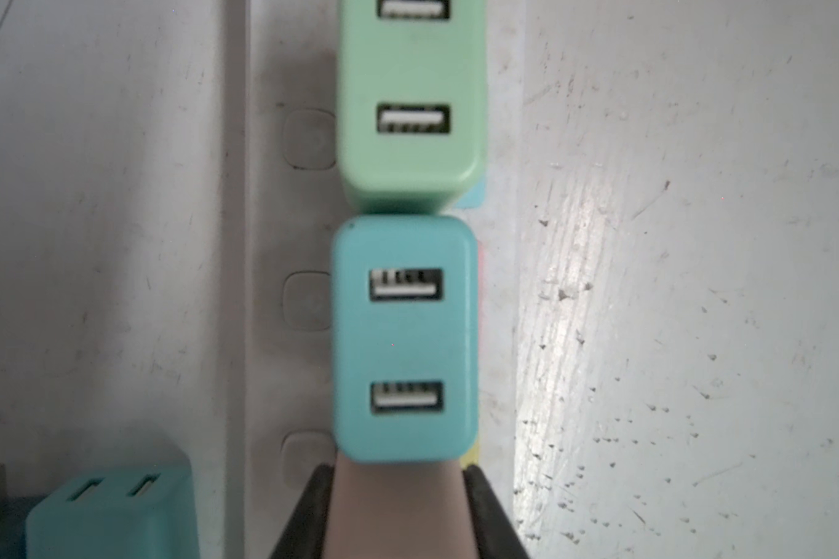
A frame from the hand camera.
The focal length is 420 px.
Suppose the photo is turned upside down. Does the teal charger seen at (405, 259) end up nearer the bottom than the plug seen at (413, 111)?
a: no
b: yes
a
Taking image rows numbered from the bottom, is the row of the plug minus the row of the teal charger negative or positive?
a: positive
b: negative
a
